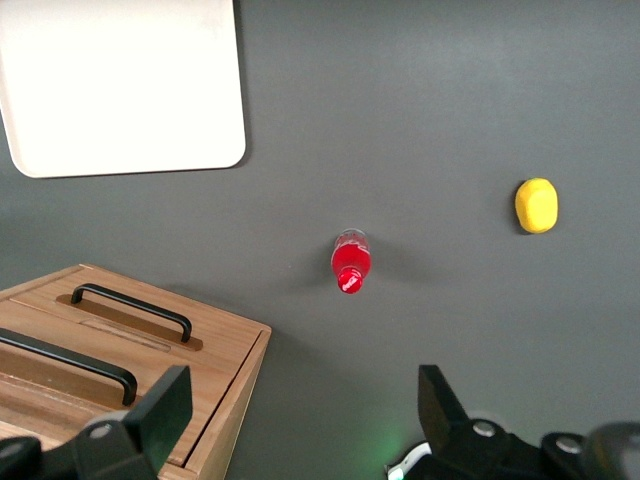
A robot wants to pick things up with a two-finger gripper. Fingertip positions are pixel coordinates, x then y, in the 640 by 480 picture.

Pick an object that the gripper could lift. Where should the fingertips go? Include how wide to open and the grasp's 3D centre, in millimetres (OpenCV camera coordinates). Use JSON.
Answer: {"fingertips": [[507, 223], [559, 194]], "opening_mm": 85, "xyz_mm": [311, -47, 572]}

